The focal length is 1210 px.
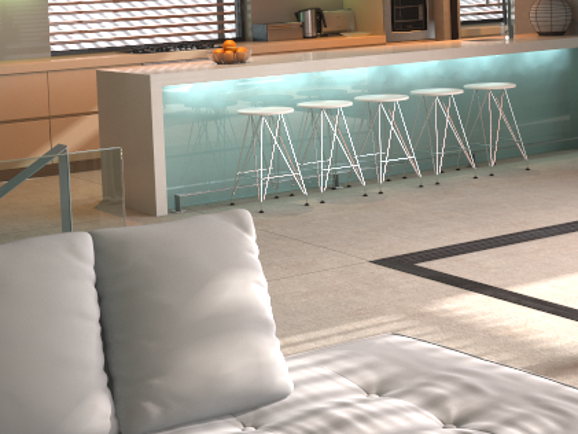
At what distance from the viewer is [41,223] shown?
11.7 feet

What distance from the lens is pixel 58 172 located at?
11.7 ft

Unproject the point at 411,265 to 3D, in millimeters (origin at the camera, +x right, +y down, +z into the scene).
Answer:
(608, 234, 6251)

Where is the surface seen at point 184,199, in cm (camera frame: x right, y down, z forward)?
(-69, -11, 802)

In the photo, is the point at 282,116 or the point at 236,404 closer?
the point at 236,404

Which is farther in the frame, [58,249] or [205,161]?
[205,161]

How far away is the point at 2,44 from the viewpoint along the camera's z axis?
972 centimetres

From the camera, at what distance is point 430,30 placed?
37.5ft

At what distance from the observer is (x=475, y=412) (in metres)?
3.10

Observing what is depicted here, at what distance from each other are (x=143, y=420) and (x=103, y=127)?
541 centimetres

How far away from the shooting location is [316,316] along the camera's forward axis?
17.7ft

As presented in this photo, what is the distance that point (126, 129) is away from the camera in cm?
793

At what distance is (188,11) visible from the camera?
10815 millimetres

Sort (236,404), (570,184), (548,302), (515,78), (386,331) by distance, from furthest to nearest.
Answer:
1. (515,78)
2. (570,184)
3. (548,302)
4. (386,331)
5. (236,404)

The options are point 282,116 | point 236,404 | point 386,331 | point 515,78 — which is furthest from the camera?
point 515,78

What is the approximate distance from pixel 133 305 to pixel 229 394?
0.33 m

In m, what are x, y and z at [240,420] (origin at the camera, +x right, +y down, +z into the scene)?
(-0.12, 0.50, 3.13)

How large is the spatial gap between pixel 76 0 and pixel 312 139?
289cm

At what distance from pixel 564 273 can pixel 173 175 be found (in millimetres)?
2836

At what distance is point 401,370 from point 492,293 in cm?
235

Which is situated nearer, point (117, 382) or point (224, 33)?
point (117, 382)

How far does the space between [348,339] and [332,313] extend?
0.39 metres

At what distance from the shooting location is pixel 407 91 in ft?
29.4
